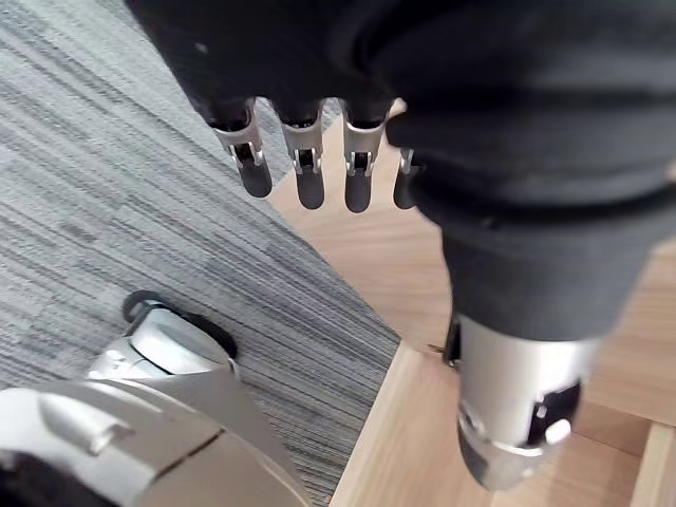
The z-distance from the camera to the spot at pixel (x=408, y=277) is 42.0cm.
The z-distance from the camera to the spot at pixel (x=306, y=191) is 14.7cm.
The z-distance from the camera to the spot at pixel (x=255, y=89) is 7.2cm.
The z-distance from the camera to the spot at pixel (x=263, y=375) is 59.0cm.
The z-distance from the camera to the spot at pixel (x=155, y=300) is 51.5cm.
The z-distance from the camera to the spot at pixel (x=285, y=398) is 60.8cm.
